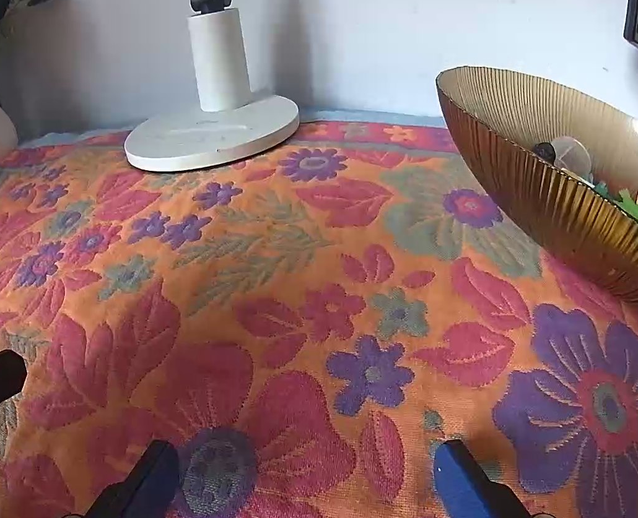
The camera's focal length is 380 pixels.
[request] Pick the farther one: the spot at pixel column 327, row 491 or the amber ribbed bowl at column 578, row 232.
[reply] The farther one is the amber ribbed bowl at column 578, row 232.
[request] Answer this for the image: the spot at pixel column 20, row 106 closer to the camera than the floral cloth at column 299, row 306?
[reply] No
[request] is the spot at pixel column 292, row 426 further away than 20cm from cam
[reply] No
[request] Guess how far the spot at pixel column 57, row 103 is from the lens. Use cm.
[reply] It's about 42.5cm away.
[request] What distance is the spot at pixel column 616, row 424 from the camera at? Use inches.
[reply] The camera is 4.4in from the spot at pixel column 616, row 424.
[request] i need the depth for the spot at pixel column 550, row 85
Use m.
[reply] 0.276m.
